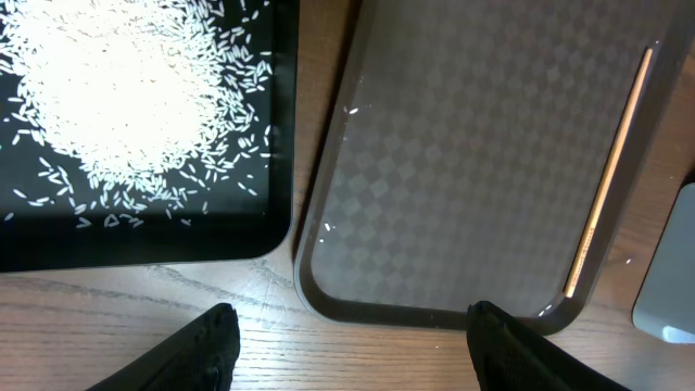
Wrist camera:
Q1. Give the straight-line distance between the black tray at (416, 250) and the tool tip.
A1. 0.203 meters away.

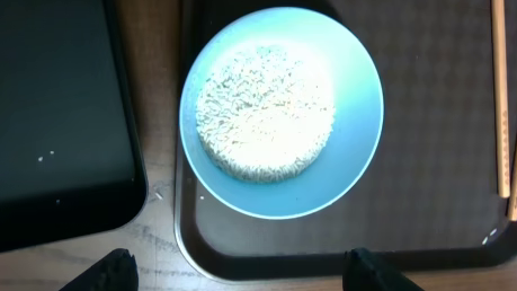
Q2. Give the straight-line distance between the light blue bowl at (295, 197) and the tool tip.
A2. 0.145 meters away.

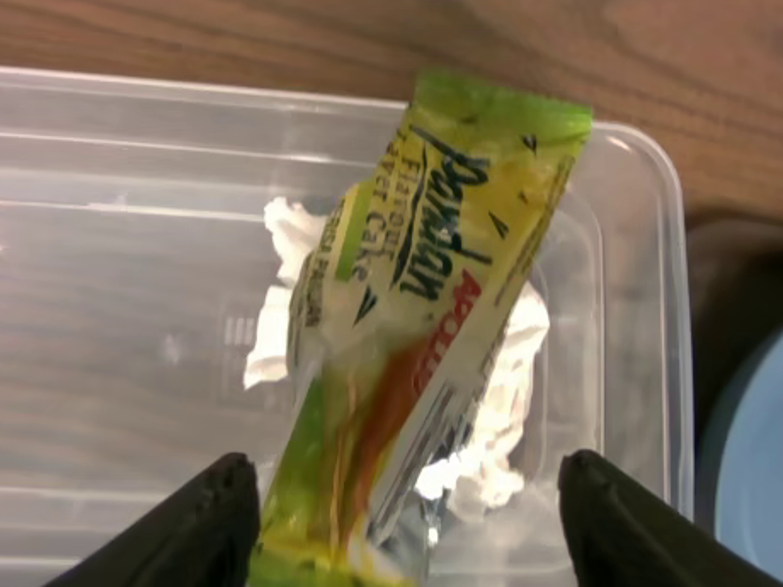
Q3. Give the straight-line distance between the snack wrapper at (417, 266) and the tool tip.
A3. 0.050 meters away.

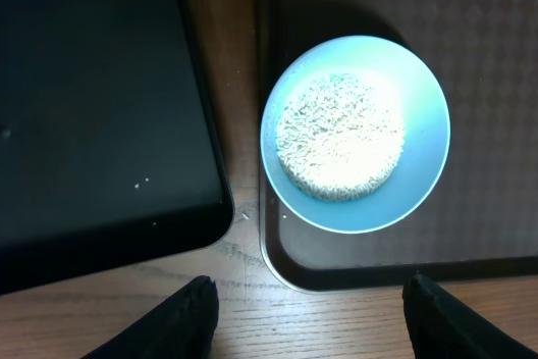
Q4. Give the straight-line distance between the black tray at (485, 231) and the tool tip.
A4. 0.248 meters away.

